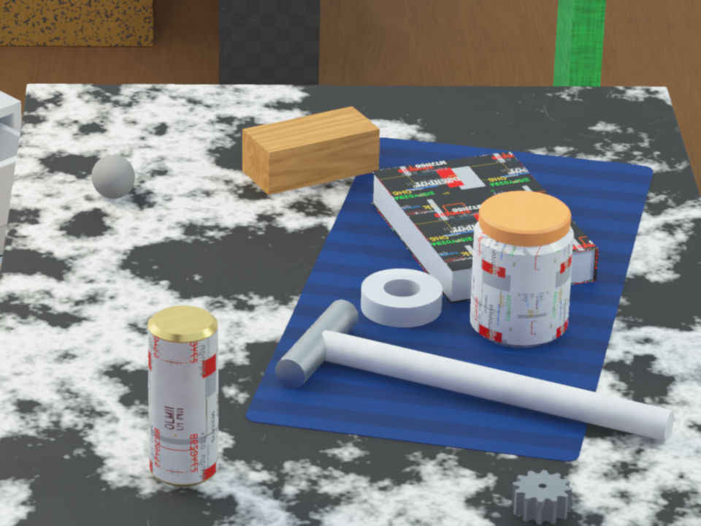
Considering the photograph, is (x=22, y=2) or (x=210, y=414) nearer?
(x=210, y=414)

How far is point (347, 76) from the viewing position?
15.648ft

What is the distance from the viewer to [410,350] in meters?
2.391

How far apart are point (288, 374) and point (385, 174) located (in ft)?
1.104

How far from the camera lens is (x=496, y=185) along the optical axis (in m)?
2.644

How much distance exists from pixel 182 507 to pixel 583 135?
2.468 feet

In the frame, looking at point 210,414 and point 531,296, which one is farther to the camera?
point 531,296

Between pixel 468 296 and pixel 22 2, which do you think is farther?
pixel 22 2

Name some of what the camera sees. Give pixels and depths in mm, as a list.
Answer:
- block (310, 150): 2689 mm

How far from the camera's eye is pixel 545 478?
223.5 centimetres

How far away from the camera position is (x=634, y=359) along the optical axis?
8.004ft

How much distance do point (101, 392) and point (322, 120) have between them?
462 mm

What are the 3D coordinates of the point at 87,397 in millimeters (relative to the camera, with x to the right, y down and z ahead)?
(-212, 108, 2366)

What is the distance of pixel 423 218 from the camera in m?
2.582

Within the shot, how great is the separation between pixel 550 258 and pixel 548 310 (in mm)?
48

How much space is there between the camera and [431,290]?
8.185ft

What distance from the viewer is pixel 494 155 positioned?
2.698 metres

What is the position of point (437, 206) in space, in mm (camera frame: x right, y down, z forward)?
(77, -50, 2604)
